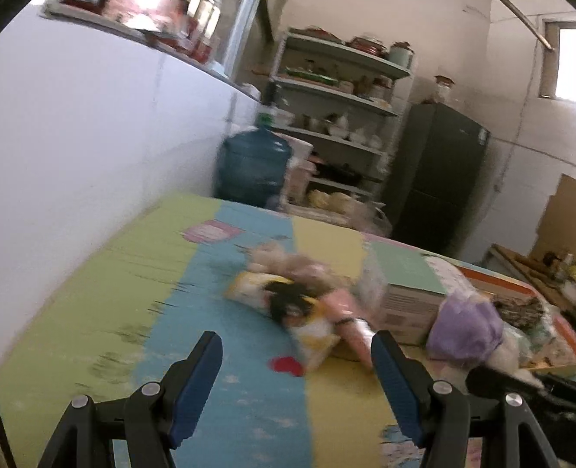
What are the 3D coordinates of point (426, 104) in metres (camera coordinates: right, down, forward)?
(1.048, -1.044, 1.691)

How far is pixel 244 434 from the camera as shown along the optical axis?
5.03 inches

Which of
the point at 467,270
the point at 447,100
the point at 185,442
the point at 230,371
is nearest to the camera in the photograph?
the point at 185,442

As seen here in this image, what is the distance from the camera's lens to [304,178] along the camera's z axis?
4.735 feet

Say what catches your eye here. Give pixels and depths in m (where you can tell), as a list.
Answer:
- mat (236, 395): 0.153 m
- beige plush (283, 261): 0.266 m
- water jug (254, 165)

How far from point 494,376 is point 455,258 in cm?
234.8

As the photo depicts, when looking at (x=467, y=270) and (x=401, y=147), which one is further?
(x=401, y=147)

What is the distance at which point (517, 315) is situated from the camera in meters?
0.256

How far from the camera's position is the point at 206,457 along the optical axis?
0.107 metres

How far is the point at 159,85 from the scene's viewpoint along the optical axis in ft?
1.104

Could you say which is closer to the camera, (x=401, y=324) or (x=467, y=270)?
(x=401, y=324)

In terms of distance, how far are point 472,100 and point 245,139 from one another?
244.0 cm

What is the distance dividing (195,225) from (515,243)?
6.632 feet

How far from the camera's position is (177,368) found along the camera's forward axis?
7.9 cm

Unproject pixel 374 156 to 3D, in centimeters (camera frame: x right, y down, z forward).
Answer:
(69.9, -64.5, 203.5)

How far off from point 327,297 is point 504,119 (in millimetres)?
2472

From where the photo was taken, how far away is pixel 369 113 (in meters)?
1.992

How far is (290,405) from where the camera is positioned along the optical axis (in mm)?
155
